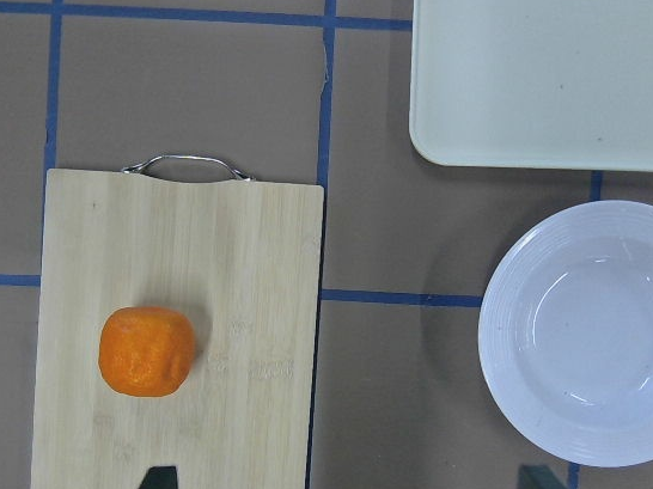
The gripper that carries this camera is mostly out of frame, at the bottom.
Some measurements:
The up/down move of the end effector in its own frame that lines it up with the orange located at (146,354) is 24mm down.
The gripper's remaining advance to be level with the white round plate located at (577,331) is 328mm.
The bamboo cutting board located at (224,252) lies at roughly 488mm from the camera.
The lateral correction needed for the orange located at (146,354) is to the left.
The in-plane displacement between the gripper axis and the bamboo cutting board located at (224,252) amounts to 79mm left and 49mm up.
